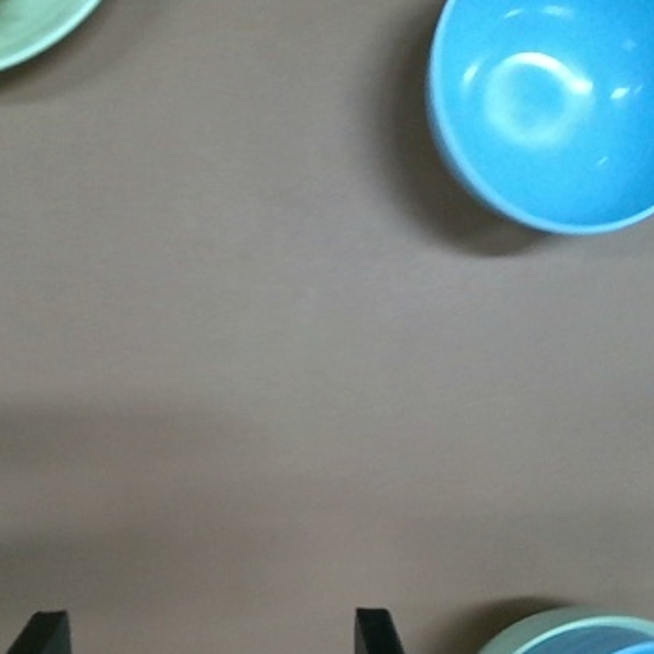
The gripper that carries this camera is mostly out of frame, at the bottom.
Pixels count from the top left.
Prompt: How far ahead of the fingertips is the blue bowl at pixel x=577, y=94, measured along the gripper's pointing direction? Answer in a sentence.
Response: The forward offset of the blue bowl at pixel x=577, y=94 from the gripper's fingertips along the gripper's pointing direction is 20.4 cm.

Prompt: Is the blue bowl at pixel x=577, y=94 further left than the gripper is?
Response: Nope.

